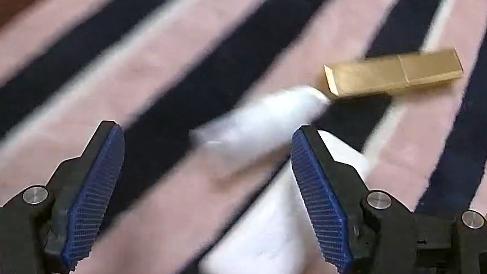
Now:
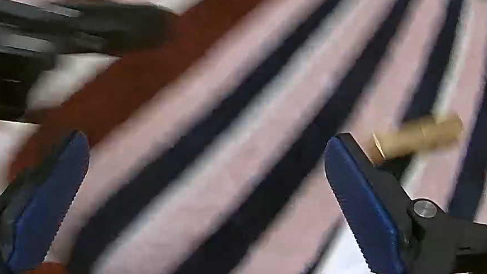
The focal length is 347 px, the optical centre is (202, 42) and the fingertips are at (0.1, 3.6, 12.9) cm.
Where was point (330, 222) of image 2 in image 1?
[247, 188]
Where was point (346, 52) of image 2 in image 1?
out of view
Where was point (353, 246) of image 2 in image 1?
[276, 227]
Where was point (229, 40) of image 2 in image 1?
out of view
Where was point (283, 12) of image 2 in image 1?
out of view
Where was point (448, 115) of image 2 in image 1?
[440, 51]
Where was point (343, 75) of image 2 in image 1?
out of view
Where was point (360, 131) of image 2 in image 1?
[314, 57]
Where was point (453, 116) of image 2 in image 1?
[447, 53]
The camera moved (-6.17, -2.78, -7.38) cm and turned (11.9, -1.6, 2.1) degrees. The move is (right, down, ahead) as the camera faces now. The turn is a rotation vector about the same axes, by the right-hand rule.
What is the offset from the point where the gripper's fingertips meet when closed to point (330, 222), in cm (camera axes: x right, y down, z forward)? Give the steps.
In image 1: (247, 188)
Lens distortion: too large to triangulate
Estimated depth ≈ 20.5 cm
Right of the camera ≈ 8.9 cm
Down from the camera ≈ 12.5 cm
Offset = (right, down, depth) - fingertips = (8.9, 12.5, 20.5) - (0.1, 3.6, 12.9) = (8.8, 8.9, 7.6) cm
Would the fingertips close on that exact spot? no
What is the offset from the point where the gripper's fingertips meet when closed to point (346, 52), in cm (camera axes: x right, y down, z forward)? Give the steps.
In image 1: out of view, so can't triangulate
Estimated depth ≈ 31.2 cm
Right of the camera ≈ 13.9 cm
Down from the camera ≈ 1.0 cm
Offset = (right, down, depth) - fingertips = (13.9, 1.0, 31.2) - (0.1, 3.6, 12.9) = (13.8, -2.6, 18.3) cm
Would the fingertips close on that exact spot? no
